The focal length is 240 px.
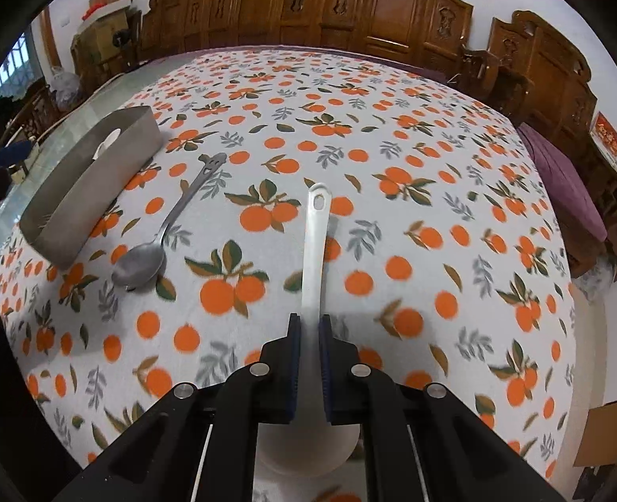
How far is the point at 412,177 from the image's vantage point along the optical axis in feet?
0.718

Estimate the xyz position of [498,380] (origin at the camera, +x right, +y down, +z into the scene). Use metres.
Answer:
(0.142, 0.094, 0.121)

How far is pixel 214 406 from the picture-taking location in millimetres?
63

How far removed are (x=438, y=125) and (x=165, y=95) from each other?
486mm

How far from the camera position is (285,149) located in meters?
0.233

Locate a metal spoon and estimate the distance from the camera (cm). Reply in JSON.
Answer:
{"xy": [140, 265], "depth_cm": 15.8}

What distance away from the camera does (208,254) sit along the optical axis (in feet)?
0.558

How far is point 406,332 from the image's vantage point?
144 millimetres

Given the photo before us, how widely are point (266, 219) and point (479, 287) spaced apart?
0.593 ft

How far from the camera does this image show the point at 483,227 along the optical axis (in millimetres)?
192

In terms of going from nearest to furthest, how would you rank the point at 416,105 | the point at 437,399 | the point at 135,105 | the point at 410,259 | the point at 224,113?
the point at 437,399 < the point at 410,259 < the point at 224,113 < the point at 416,105 < the point at 135,105

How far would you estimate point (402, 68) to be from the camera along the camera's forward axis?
2.449 feet

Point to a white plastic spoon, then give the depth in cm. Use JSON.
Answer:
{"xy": [315, 249], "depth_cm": 14.8}

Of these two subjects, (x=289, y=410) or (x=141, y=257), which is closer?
(x=289, y=410)

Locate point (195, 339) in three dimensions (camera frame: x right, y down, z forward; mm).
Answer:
(-73, 56, 138)

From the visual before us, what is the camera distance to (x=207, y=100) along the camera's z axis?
0.308m

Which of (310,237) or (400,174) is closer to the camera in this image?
(310,237)

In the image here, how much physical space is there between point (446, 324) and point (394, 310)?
0.138 ft

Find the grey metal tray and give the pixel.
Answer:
(93, 181)

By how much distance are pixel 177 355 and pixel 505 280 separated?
266 mm
